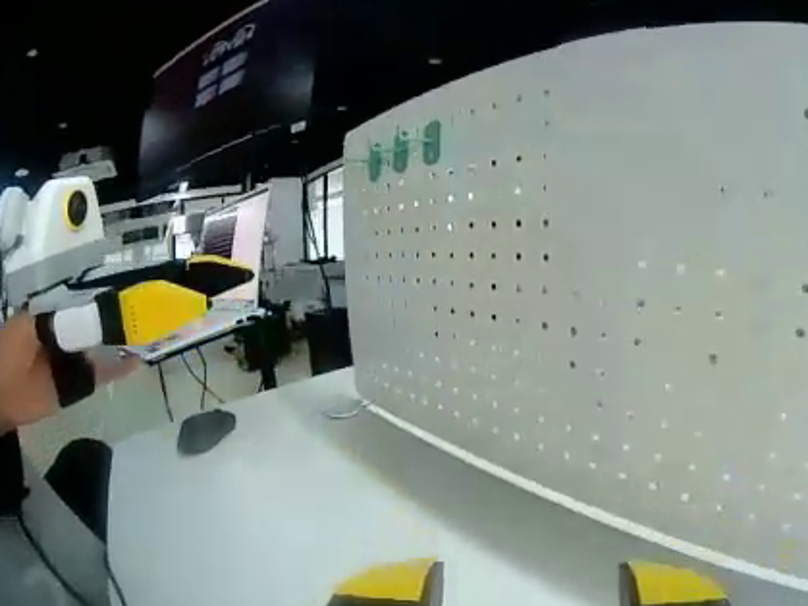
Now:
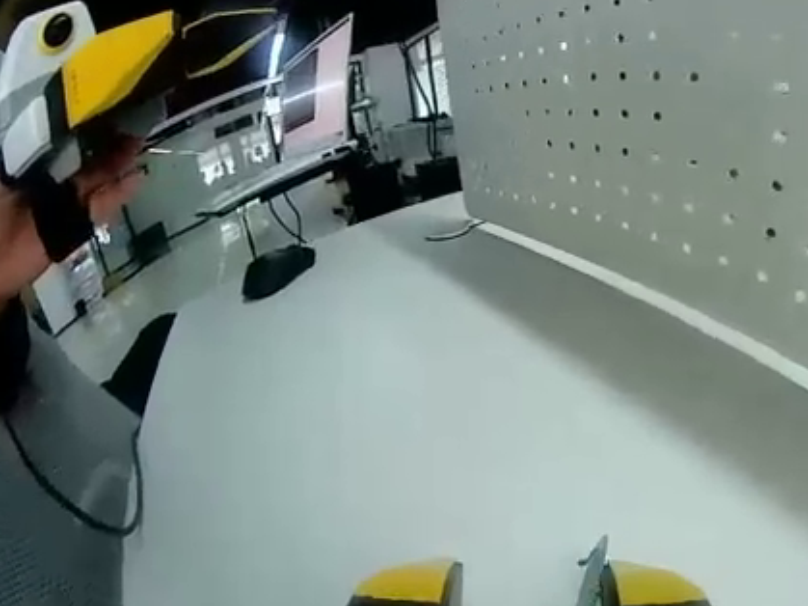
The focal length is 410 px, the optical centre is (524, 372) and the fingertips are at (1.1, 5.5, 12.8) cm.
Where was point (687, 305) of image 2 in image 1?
[529, 480]
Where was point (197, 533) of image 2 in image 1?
out of view
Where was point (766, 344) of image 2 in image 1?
[591, 505]
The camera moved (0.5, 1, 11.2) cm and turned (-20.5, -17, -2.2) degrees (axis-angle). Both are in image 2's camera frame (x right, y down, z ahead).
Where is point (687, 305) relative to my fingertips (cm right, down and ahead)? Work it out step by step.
In image 1: (529, 480)
Lens distortion: too large to triangulate
Depth ≈ 24.6 cm
Right of the camera ≈ 10.5 cm
Down from the camera ≈ -4.3 cm
Offset = (right, down, depth) − fingertips = (10.5, -4.3, 24.6) − (1.1, 5.5, 12.8) = (9.4, -9.8, 11.8) cm
Between the fingers? no
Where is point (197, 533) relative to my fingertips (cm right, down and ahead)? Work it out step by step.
In image 1: out of view, so can't triangulate
Depth ≈ 14.7 cm
Right of the camera ≈ -16.7 cm
Down from the camera ≈ 8.3 cm
Offset = (right, down, depth) − fingertips = (-16.7, 8.3, 14.7) − (1.1, 5.5, 12.8) = (-17.8, 2.8, 1.9) cm
Between the fingers? no
